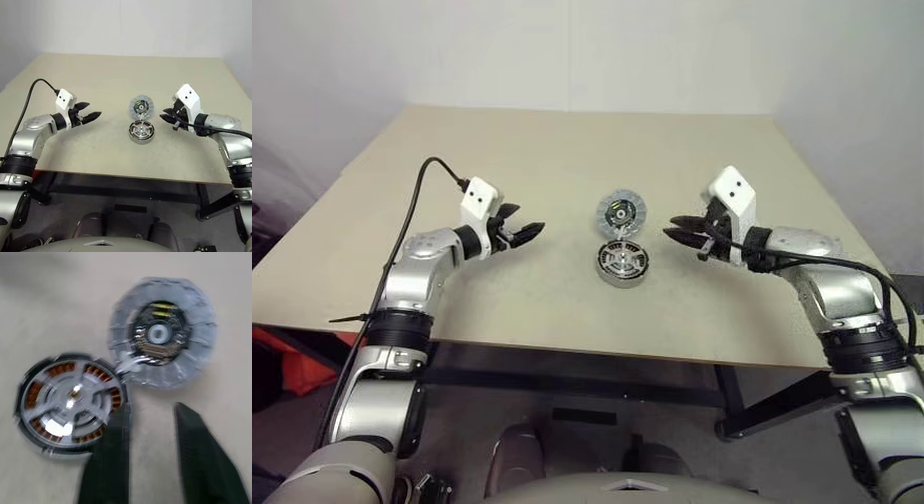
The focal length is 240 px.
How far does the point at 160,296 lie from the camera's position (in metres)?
0.161

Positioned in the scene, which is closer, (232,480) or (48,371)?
(232,480)

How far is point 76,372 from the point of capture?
16.9 centimetres

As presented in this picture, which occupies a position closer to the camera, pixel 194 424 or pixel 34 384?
pixel 194 424

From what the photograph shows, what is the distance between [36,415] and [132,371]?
0.229 ft

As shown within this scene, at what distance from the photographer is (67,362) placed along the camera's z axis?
0.172 metres

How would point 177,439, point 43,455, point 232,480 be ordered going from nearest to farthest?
point 232,480
point 177,439
point 43,455

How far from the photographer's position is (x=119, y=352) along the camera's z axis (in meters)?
0.171

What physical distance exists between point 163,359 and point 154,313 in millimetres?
31

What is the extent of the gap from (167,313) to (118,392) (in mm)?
63

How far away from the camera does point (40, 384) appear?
0.541 feet

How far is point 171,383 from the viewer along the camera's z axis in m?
0.161

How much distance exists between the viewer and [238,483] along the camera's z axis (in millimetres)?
67

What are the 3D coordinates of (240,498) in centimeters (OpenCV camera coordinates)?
(3.0, 3.1, 6.3)

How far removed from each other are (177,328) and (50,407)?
0.098 metres

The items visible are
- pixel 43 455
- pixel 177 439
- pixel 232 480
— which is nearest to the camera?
pixel 232 480

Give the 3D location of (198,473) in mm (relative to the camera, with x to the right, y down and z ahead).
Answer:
(21, 28, 70)

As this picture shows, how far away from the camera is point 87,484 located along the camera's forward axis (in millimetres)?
65

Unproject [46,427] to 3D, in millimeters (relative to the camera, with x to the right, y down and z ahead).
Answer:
(-51, 31, 155)

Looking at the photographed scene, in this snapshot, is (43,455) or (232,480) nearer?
(232,480)

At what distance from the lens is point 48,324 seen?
204 millimetres

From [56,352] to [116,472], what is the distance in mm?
137

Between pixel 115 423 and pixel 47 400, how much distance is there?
9.1 centimetres
